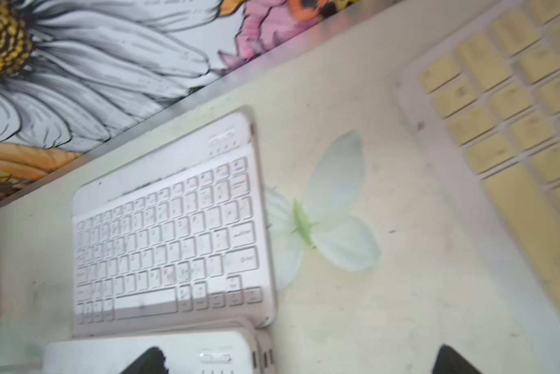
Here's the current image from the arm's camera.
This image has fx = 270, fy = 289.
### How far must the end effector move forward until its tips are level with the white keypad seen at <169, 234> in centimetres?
14.2 cm

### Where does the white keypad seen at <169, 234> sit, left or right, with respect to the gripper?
left

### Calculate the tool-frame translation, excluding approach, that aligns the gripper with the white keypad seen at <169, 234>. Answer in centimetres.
left by 11.7 cm, then down by 4.3 cm

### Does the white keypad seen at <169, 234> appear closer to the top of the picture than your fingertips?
yes

